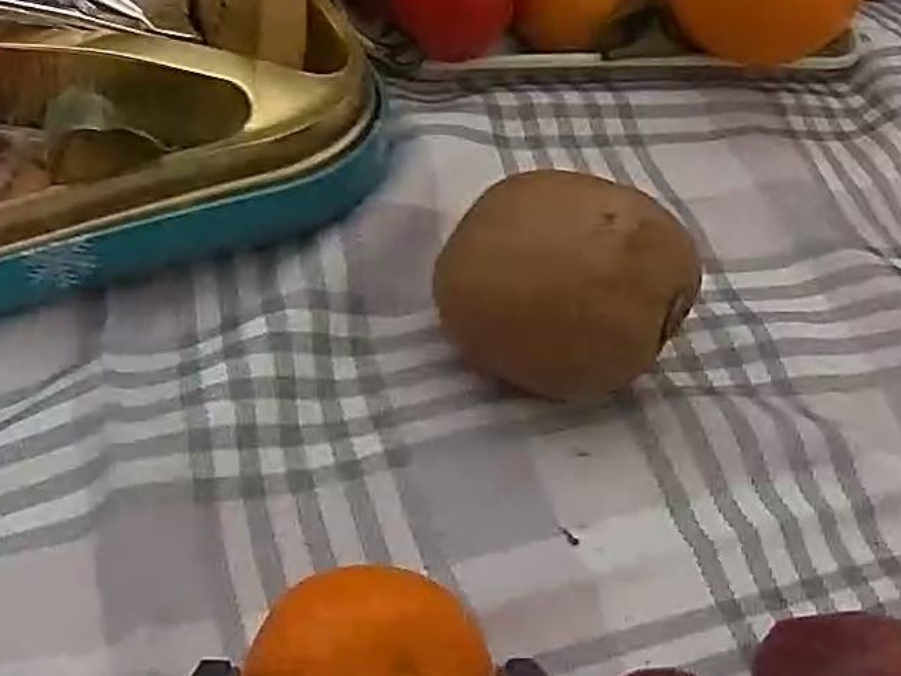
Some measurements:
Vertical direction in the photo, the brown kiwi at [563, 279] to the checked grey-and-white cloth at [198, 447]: down.
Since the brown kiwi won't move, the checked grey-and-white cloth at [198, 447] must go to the right in the image to meet it.
